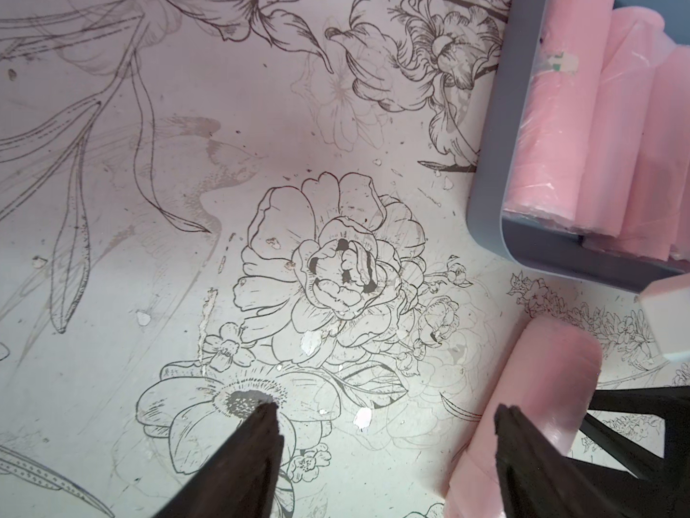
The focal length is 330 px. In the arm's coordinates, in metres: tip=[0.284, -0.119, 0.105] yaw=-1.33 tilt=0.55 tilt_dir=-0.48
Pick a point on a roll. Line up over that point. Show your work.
Roll: at (552, 148)
Going straight down, the gripper lands at: (327, 325)
Offset right in the picture: about 0.111 m
Offset up in the picture: about 0.091 m
Picture right, in the arm's axes = (cos(yaw), sin(yaw)) = (cos(-1.33), sin(-1.33)) = (0.238, -0.971)
Picture up, in the arm's axes = (-sin(yaw), cos(yaw)) = (0.971, 0.238)
Move = offset right * picture right + offset up * picture up = 0.111 * (0.238, -0.971) + 0.091 * (0.971, 0.238) = (0.115, -0.086) m
Target = tip + move = (0.284, -0.119) + (0.115, -0.086) = (0.399, -0.205) m
Distance to move = sqrt(0.115^2 + (-0.086)^2) = 0.144 m
Lined up to begin with (within 0.02 m)? 0.144 >= 0.02, so no
